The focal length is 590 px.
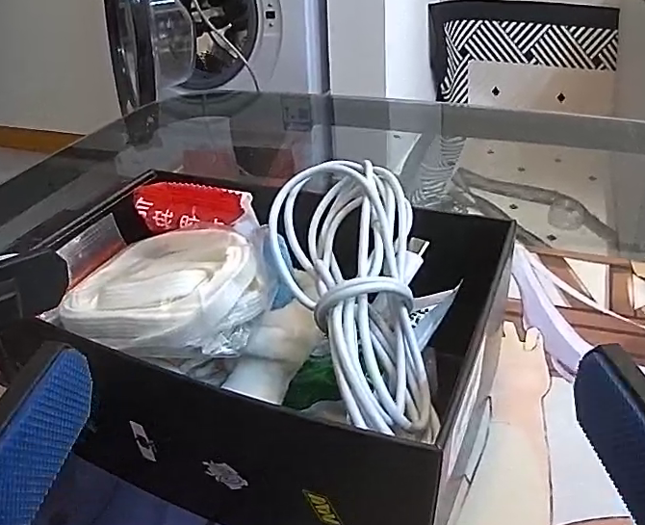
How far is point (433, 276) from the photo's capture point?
0.784 ft

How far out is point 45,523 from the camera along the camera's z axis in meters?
0.191

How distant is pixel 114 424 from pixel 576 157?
45.7cm

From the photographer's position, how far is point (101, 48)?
1513mm

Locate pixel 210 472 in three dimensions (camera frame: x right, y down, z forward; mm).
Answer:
(-35, 66, 175)

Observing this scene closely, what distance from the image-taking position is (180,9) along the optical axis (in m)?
1.040

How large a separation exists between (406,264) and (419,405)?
5.2cm

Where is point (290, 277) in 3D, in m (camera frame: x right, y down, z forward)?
(-0.011, 0.005, 0.196)

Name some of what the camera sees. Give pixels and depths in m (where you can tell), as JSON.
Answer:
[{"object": "red packet", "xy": [200, 208], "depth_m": 0.231}, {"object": "strap", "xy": [171, 290], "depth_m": 0.192}, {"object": "box", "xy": [287, 473], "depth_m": 0.157}, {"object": "cable", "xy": [364, 290]}]

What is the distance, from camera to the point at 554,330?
273 mm

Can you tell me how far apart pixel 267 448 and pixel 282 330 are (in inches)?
2.27

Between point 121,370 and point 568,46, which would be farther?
point 568,46

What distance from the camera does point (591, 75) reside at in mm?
1463

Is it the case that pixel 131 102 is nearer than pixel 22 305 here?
No

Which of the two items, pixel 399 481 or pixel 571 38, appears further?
pixel 571 38

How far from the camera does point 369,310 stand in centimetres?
17.8

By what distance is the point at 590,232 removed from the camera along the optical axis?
382 mm

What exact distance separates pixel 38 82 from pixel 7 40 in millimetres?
194
